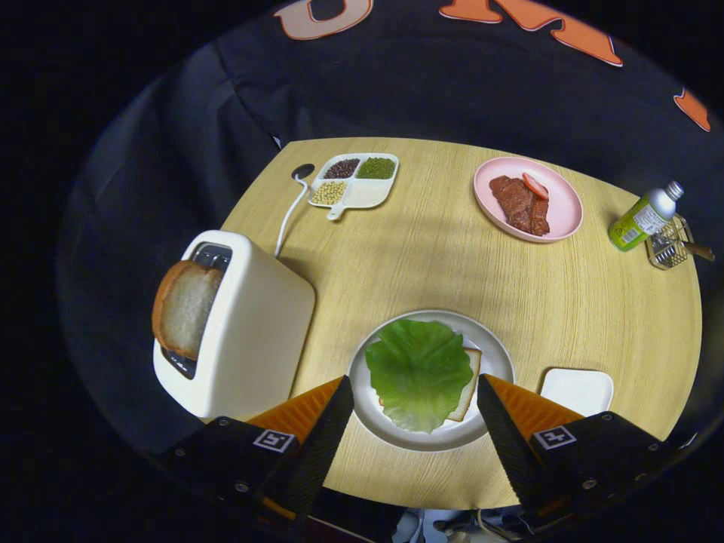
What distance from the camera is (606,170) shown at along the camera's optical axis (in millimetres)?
332

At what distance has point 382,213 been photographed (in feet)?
1.375

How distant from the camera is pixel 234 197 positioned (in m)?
0.861

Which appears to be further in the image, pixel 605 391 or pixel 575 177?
pixel 575 177

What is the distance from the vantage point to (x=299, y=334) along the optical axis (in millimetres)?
320

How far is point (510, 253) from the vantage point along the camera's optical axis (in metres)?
0.329

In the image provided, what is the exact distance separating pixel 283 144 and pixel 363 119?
0.367m

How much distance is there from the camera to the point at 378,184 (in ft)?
1.425

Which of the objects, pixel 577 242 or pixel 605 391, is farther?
pixel 577 242

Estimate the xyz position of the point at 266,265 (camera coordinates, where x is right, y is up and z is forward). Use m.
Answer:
(-0.101, 0.008, 0.248)

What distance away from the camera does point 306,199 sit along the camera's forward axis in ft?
1.574

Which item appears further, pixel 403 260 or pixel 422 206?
pixel 422 206

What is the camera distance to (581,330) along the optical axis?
0.795 ft

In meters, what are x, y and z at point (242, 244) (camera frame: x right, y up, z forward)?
(-0.120, 0.031, 0.225)

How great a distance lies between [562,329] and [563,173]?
1.390 feet

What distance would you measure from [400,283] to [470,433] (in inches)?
10.15

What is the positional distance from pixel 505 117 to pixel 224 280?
64.2 centimetres
